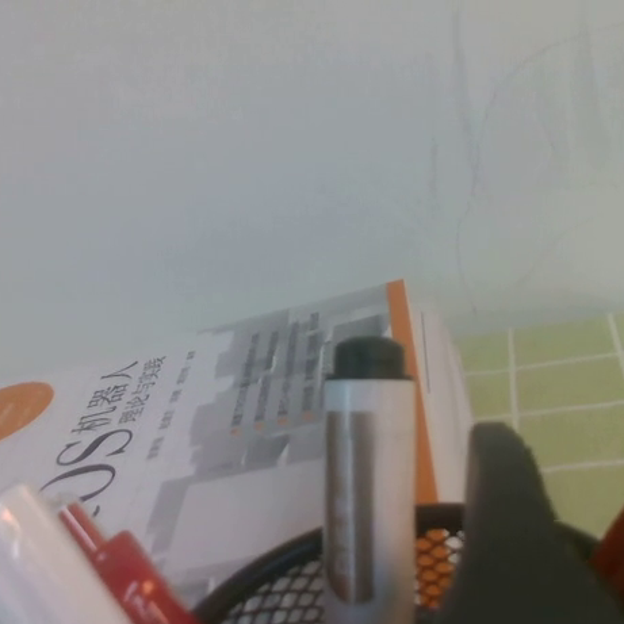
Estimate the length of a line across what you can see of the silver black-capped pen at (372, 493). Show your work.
Actual span ~ 1.7 cm
Edges: (324, 493), (414, 493)
Span in the image = 414 - 324 = 90 px
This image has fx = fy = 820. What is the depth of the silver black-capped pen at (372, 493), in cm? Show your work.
Depth = focal length * actual span / span in the image = 820 * 1.7 / 90 = 15.5 cm
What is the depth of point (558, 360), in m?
0.40
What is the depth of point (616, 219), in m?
0.40
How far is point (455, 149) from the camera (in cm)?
40.2
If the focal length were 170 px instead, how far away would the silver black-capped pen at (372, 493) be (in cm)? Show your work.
Depth = focal length * actual span / span in the image = 170 * 1.7 / 90 = 3.2 cm
